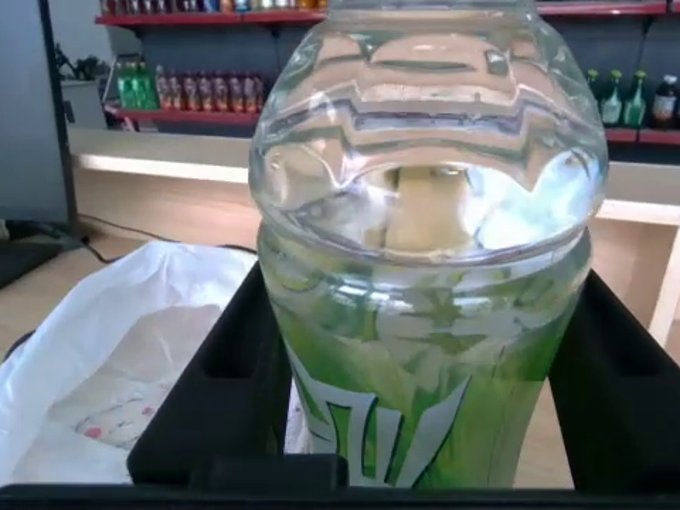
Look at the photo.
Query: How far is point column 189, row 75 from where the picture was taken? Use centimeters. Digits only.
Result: 203.3
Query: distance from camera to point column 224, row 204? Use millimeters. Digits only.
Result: 701
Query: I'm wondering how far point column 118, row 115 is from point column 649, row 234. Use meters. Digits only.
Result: 2.171
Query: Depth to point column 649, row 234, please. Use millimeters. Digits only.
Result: 486
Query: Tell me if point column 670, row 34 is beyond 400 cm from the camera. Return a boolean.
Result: False
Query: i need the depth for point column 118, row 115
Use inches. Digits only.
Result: 83.1
